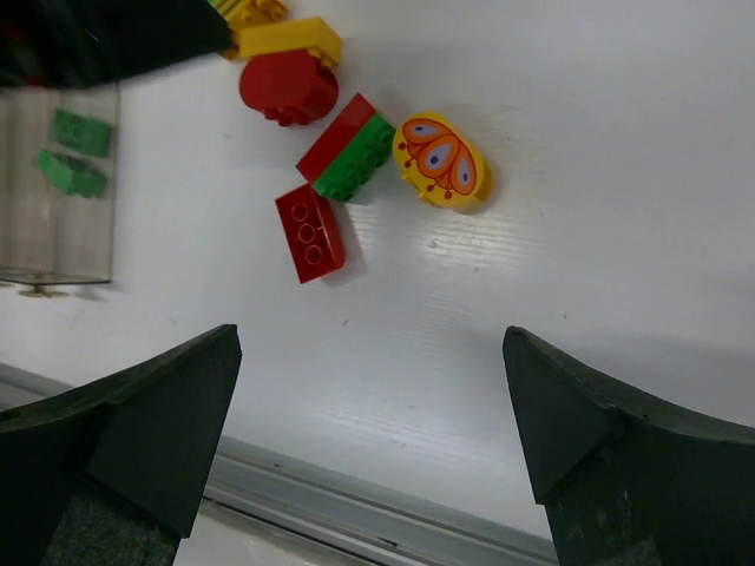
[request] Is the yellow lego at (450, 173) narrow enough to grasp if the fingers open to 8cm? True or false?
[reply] true
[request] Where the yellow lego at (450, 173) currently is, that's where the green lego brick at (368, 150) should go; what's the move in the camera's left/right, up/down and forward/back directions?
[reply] right 4.8cm; down 2.1cm; back 2.5cm
